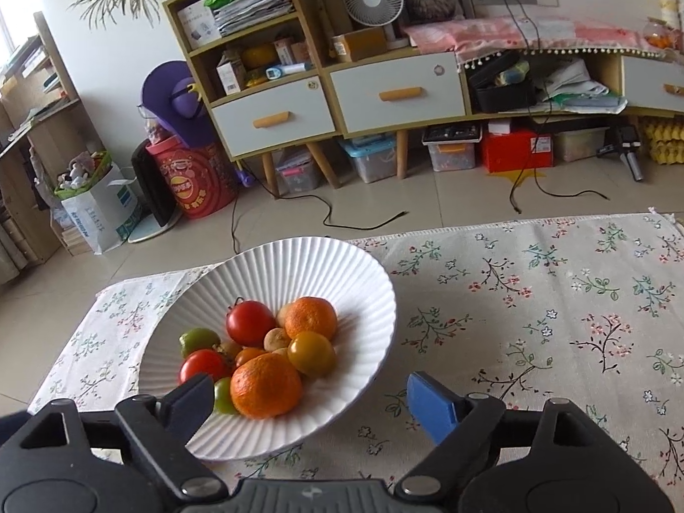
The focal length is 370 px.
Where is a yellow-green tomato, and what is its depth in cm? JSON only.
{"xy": [312, 354], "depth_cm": 23.6}
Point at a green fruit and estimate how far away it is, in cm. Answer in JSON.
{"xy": [198, 338], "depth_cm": 28.7}
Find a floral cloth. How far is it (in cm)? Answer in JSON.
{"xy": [592, 311], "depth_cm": 22.9}
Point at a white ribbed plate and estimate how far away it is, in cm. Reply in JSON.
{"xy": [278, 273], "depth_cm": 33.9}
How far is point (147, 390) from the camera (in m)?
0.266
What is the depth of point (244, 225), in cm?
123.7
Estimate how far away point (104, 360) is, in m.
0.378
